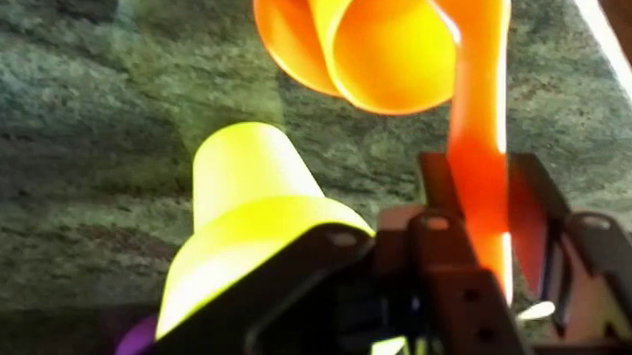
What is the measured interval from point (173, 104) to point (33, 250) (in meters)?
0.130

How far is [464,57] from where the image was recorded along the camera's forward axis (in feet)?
0.491

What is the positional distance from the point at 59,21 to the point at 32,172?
9.4 centimetres

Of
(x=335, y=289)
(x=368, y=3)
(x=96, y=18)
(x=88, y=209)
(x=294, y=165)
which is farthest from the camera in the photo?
(x=88, y=209)

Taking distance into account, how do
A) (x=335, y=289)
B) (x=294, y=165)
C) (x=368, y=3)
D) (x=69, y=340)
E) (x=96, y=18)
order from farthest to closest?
(x=69, y=340)
(x=294, y=165)
(x=368, y=3)
(x=96, y=18)
(x=335, y=289)

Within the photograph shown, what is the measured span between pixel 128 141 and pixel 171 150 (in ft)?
0.080

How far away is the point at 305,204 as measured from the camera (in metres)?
0.281

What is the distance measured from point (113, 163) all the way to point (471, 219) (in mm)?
255

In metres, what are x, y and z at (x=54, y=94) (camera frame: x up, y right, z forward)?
(0.041, -0.127, 0.321)

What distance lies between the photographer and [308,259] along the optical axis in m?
0.115

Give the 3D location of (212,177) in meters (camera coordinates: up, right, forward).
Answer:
(0.000, -0.053, 0.336)

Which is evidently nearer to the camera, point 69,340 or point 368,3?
point 368,3

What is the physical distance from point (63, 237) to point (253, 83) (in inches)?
5.83

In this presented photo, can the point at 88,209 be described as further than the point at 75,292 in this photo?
No

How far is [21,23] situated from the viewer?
29.1 cm

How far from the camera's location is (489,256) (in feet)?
0.512

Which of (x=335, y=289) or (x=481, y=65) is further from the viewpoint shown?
(x=481, y=65)

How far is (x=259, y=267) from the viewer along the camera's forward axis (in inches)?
4.47

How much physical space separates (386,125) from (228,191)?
0.126 meters

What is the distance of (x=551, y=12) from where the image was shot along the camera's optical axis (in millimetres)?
374

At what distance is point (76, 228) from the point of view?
388 mm

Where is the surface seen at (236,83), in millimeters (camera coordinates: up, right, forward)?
(51, -42, 345)

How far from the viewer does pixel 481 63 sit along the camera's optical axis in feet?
0.488
